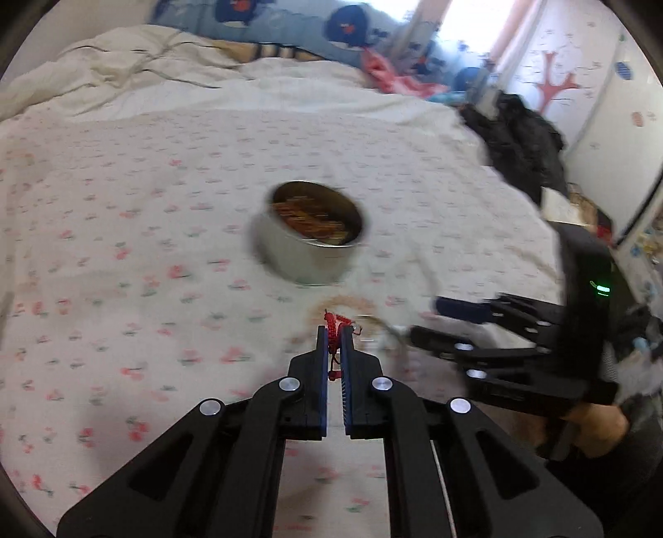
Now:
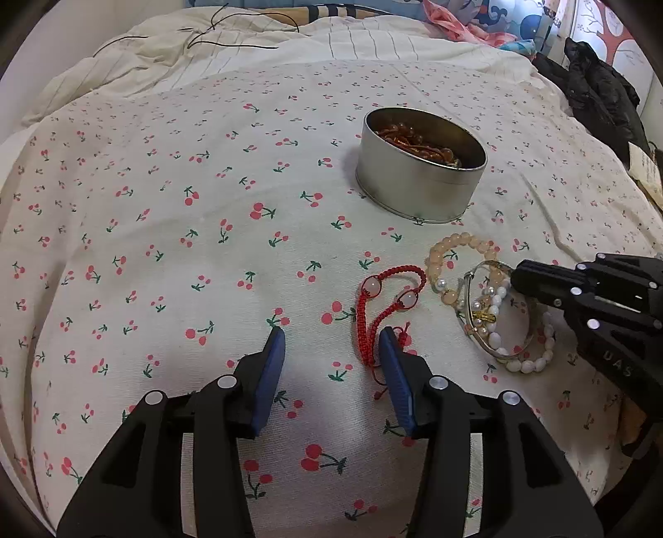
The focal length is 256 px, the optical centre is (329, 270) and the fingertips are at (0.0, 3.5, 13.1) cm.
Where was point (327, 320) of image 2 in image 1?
[227, 362]
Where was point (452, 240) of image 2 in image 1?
[328, 301]
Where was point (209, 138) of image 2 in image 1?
[139, 193]
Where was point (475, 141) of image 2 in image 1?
[360, 214]
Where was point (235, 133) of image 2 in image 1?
[162, 191]
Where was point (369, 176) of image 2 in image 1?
[267, 246]
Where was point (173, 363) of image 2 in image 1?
[113, 394]
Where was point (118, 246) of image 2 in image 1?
[62, 288]
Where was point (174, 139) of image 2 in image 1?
[109, 187]
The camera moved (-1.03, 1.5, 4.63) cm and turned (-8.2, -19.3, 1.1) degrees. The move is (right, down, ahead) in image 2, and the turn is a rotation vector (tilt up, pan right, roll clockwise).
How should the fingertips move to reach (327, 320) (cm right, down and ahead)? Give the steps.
In image 1: (227, 362)
Lens distortion: too large to triangulate
Estimated depth ≈ 13.1 cm
Right of the camera = (x − centre x) × depth / focal length = (327 − 329) × 13.1 / 256 = -0.1 cm
Down from the camera = (y − centre y) × depth / focal length = (320 − 270) × 13.1 / 256 = 2.6 cm
Offset = (right, down, depth) − fingertips = (-0.1, 2.6, 13.1) − (0.0, 3.5, 13.1) = (-0.1, -0.9, 0.0) cm
Between the fingers? yes
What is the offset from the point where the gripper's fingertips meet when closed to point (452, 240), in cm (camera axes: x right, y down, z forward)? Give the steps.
In image 1: (328, 301)
Lens distortion: too large to triangulate
Estimated depth ≈ 16.1 cm
Right of the camera ≈ 8.5 cm
Down from the camera ≈ -2.0 cm
Offset = (right, down, depth) − fingertips = (8.5, -2.0, 16.1) − (0.0, 3.5, 13.1) = (8.5, -5.5, 3.0) cm
Between the fingers? no
